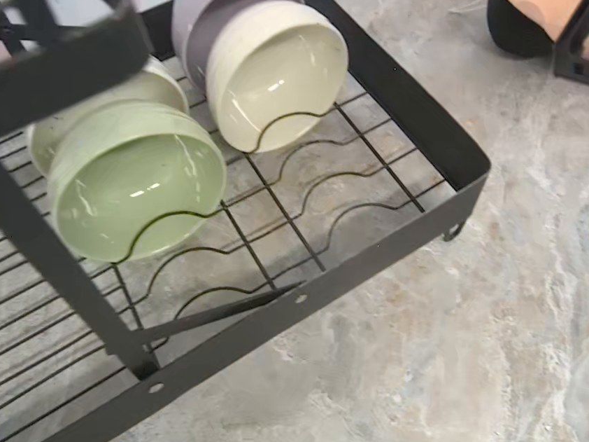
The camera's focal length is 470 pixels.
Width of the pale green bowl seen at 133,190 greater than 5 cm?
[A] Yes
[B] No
A
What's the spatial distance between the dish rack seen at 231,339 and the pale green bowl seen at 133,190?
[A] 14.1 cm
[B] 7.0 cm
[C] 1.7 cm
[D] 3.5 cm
A
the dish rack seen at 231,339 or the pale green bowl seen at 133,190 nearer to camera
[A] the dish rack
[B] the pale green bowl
A
